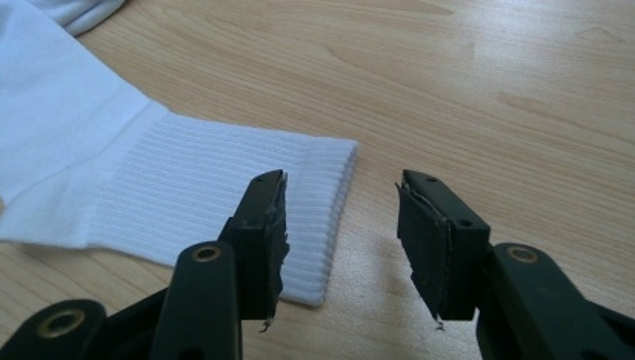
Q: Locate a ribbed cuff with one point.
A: 180,194
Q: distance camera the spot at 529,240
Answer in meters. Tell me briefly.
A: The spot at 529,240 sits about 0.131 m away.
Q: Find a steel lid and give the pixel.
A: This image doesn't seem to have a steel lid in it.
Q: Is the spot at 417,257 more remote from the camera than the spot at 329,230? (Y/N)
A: N.
